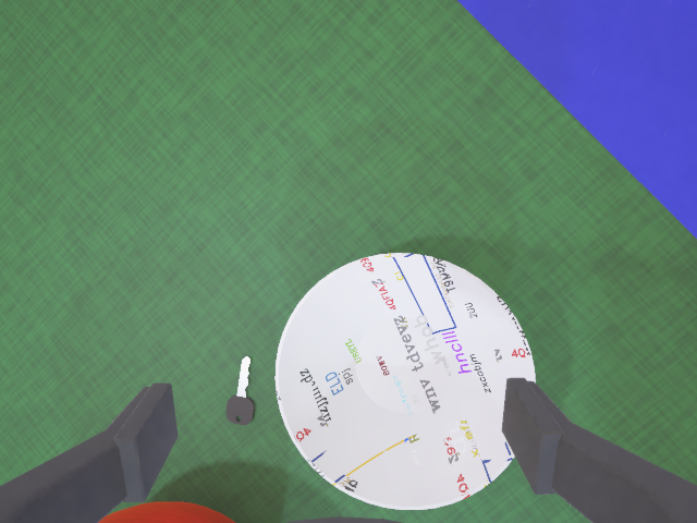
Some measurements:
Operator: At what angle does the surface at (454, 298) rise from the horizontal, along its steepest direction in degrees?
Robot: 45°
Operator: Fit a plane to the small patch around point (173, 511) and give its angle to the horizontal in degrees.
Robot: 78°
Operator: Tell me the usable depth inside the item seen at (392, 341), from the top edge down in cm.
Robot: 4.0 centimetres
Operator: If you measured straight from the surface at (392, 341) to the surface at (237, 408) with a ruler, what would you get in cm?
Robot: 12.0 centimetres
